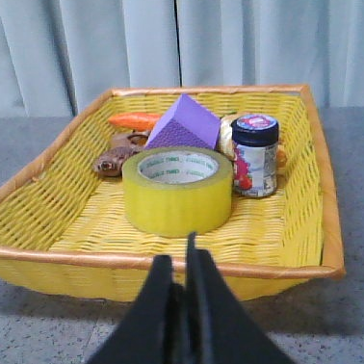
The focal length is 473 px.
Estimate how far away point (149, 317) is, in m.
0.084
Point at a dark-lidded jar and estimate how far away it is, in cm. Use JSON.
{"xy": [256, 156], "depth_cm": 48.2}
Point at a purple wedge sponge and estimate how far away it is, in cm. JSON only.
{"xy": [186, 125], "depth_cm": 52.6}
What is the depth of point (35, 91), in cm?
81.8
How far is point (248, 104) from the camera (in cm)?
64.4
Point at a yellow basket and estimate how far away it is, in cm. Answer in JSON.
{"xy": [86, 274], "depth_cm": 34.3}
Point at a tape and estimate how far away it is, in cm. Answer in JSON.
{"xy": [177, 190], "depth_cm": 42.9}
